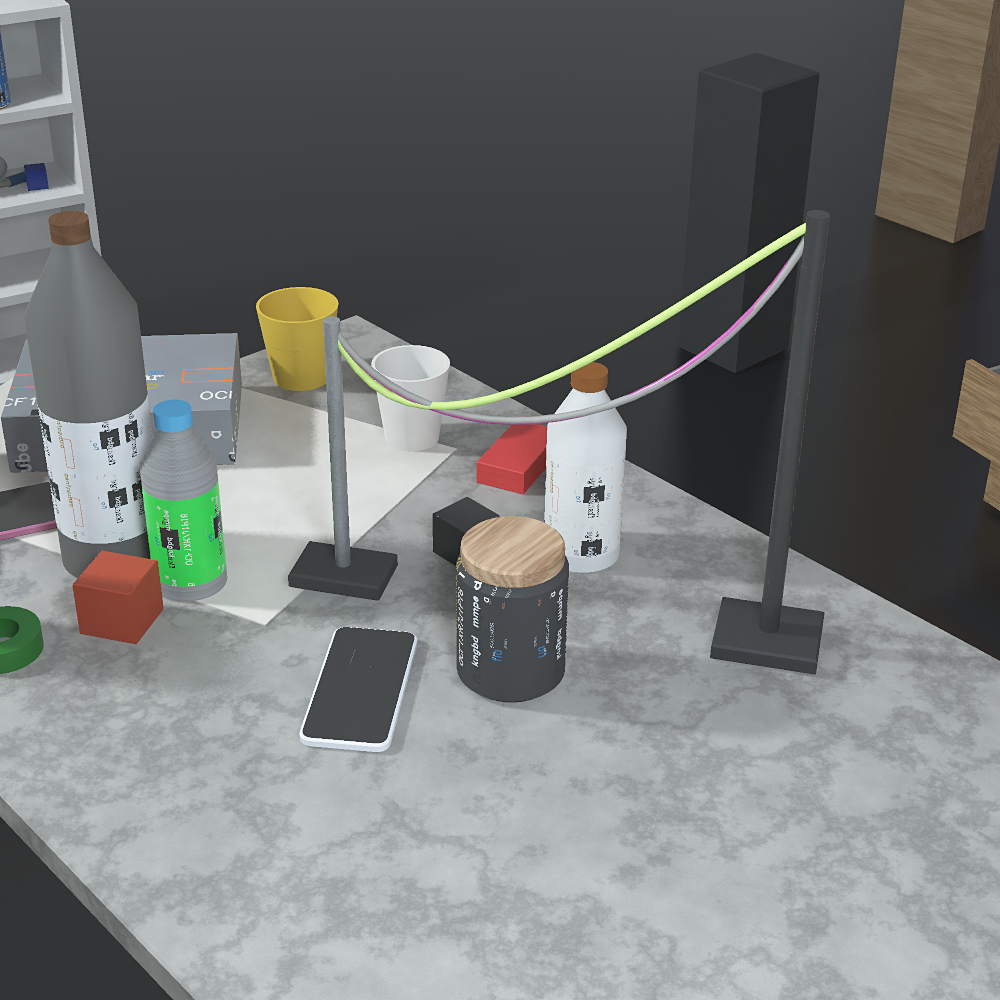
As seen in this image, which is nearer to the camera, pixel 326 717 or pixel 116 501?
pixel 326 717

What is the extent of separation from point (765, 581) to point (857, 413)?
189.6 centimetres

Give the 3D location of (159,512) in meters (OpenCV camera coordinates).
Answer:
(-0.274, 0.010, 1.353)

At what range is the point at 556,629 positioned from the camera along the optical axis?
1.27 meters

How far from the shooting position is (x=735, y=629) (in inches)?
53.03

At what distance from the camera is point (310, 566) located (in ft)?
4.64

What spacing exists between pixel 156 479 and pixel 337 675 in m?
0.21

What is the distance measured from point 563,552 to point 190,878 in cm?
35.5

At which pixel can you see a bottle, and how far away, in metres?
[586, 474], 1.388 metres

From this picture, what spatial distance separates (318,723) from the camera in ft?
4.12

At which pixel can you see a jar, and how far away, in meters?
[511,608], 1.237 meters

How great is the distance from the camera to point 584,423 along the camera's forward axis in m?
1.37

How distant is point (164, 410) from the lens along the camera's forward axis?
4.367 feet

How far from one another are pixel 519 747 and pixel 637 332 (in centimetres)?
32.0

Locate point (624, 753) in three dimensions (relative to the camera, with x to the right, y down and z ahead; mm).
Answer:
(92, 188, 1244)

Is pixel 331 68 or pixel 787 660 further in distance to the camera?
pixel 331 68

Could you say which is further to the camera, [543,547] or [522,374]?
[522,374]

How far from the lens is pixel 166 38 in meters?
5.04

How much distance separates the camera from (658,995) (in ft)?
3.45
